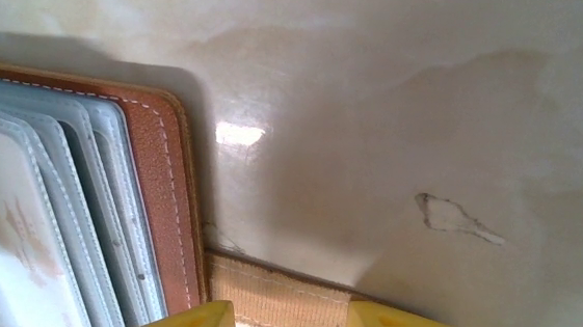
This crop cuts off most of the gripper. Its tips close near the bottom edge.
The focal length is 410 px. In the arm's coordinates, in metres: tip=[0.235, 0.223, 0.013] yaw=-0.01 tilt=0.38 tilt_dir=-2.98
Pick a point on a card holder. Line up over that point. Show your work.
Card holder: at (11, 251)
Going straight down, the gripper lands at: (300, 303)
Gap right in the image ≈ -0.069 m
Gap up in the image ≈ 0.008 m
Image right, in the arm's axes = (cos(yaw), sin(yaw)) = (cos(-0.01), sin(-0.01)) = (1.000, -0.010)
Image up, in the arm's axes = (-sin(yaw), cos(yaw)) = (0.010, 1.000)
Move = gap right × image right + gap up × image up = -0.069 × (1.000, -0.010) + 0.008 × (0.010, 1.000) = (-0.069, 0.009) m
Goal = tip + move = (0.235, 0.223) + (-0.069, 0.009) = (0.166, 0.232) m
Distance to move = √((-0.069)² + 0.009²) = 0.070 m
Lined up to begin with (within 0.02 m)? 0.070 ≥ 0.02, so no
